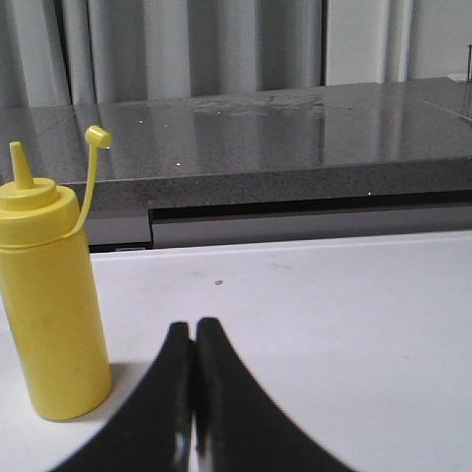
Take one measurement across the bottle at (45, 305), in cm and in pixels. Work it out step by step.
Actual size ≈ 17.7 cm
Edge pixels: (45, 417), (46, 178)
Size in pixels = sqrt((46 - 45)^2 + (417 - 178)^2) = 239 px
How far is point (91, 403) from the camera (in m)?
0.363
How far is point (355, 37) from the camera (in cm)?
106.9
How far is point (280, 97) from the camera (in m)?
1.009
